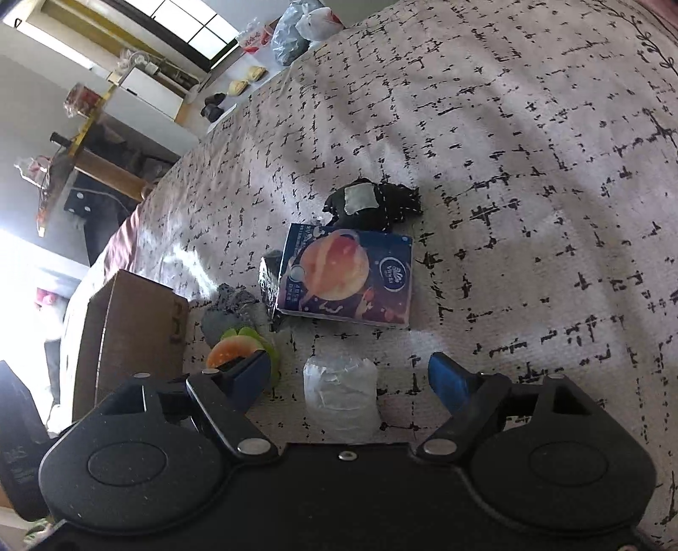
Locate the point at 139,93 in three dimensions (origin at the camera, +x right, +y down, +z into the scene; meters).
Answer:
(-1.742, -1.556, 1.866)

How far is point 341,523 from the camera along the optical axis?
0.124 feet

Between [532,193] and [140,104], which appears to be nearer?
[532,193]

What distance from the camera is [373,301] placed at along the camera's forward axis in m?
0.161

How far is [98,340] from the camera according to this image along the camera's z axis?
322 mm

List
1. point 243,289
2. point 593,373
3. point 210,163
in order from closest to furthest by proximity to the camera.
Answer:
1. point 593,373
2. point 243,289
3. point 210,163

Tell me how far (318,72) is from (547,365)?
390mm

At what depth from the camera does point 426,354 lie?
0.158 m

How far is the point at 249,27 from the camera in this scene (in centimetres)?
167.5

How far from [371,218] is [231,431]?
154 mm

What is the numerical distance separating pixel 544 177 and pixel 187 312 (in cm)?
35.2

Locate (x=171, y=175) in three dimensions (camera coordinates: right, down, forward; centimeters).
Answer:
(-33.5, -19.7, 51.2)

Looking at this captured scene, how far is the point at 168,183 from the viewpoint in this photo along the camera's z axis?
1.682 feet

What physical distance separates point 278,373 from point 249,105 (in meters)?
0.399

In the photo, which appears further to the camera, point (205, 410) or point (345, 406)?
point (345, 406)

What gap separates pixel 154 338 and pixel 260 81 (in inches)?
70.22

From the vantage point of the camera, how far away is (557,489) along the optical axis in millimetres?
37

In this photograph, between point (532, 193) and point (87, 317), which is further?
point (87, 317)

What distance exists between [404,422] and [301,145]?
0.875 ft

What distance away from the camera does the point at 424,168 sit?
0.676 ft

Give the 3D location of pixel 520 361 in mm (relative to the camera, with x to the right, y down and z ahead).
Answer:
(83, 40, 132)

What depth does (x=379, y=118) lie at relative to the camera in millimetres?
250

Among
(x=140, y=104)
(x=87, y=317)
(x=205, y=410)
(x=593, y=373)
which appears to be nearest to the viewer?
(x=205, y=410)
